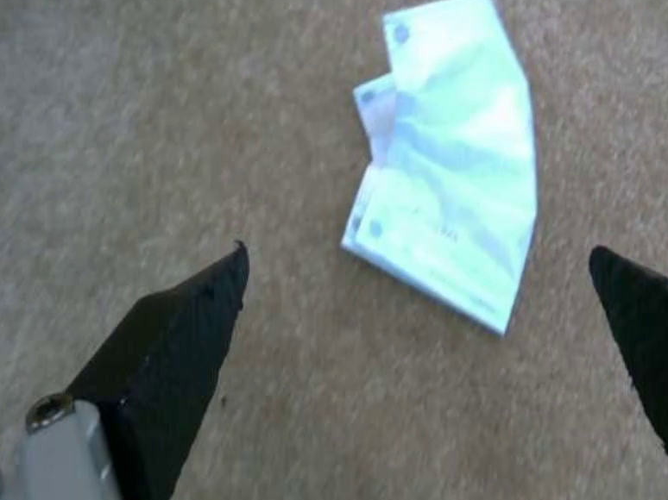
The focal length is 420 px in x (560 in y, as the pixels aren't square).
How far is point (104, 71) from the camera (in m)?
0.260
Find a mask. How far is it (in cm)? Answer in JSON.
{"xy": [451, 162], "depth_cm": 21.1}
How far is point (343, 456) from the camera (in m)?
0.200
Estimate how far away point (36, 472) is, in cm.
6.0
